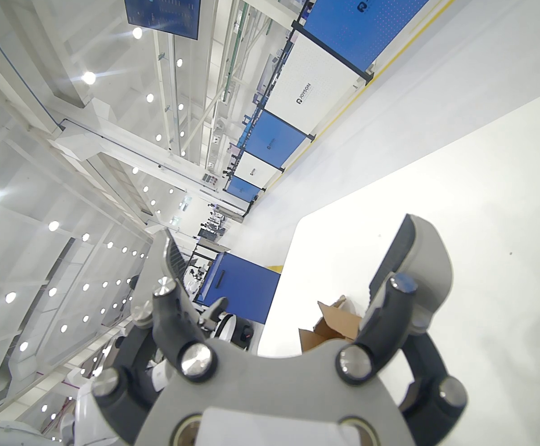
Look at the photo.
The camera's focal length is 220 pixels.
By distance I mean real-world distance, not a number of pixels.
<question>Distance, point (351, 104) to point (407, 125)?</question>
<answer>They're about 190.7 centimeters apart.</answer>
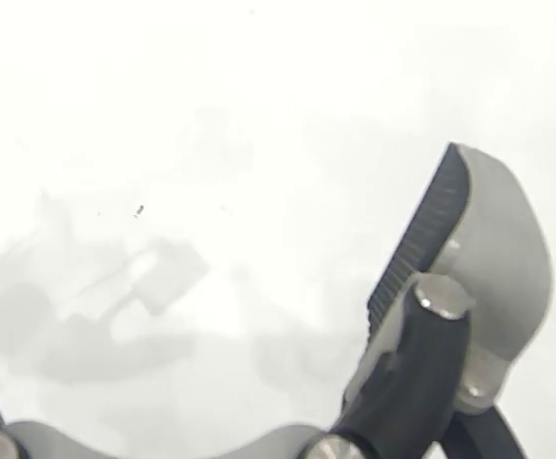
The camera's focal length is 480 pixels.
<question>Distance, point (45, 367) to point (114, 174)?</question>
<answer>They're about 17.5 centimeters apart.</answer>
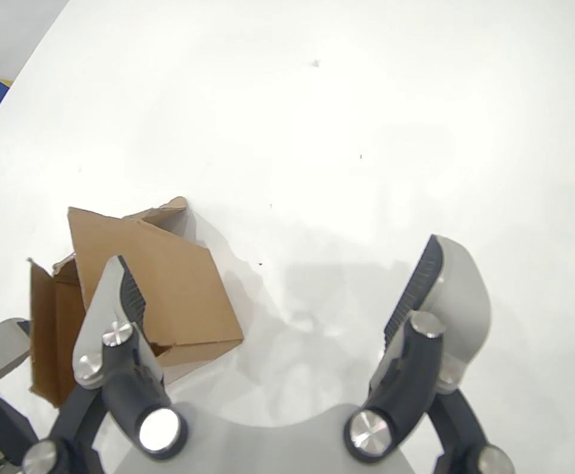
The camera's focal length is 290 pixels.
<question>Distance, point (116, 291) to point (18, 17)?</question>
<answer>They're about 358.4 centimeters apart.</answer>
